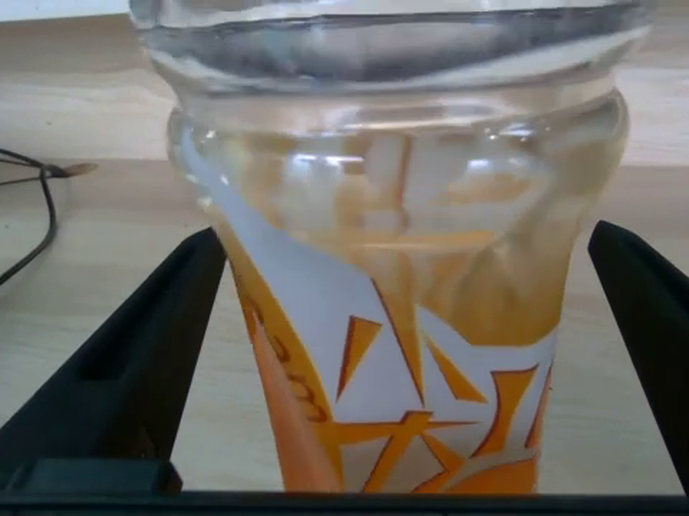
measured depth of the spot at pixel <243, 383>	24.8 cm.
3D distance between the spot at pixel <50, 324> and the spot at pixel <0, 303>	5.9 cm.
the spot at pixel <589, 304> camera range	27.1 cm.
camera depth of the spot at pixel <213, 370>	25.8 cm.
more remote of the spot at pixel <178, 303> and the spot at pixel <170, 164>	The spot at pixel <170, 164>.
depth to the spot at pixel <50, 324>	31.0 cm.
